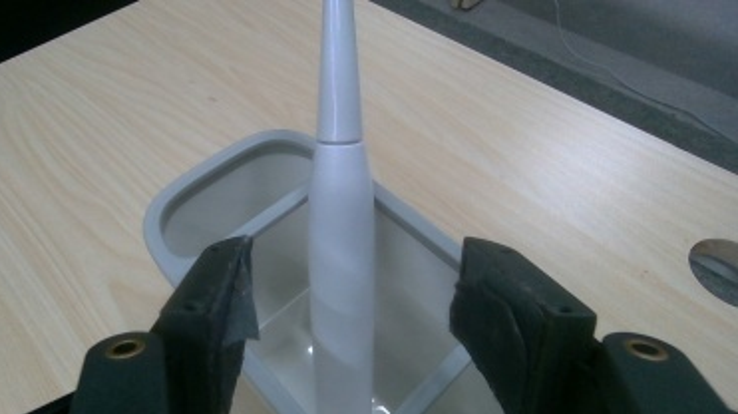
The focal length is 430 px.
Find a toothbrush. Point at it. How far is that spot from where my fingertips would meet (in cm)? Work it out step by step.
Where the fingertips would meet: pixel (349, 263), depth ≈ 11.2 cm
Toothbrush: pixel (341, 200), depth ≈ 14.1 cm
Forward = object depth - fingertip depth = 14.1 - 11.2 = 2.9 cm
Right of the fingertips ≈ 0.0 cm
Down from the fingertips ≈ -1.9 cm
Distance = sqrt(forward^2 + right^2 + down^2) = sqrt(2.9^2 + 0.0^2 + (-1.9)^2) = 3.5 cm
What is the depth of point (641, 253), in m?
0.268
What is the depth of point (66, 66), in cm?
39.3
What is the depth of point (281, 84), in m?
0.367
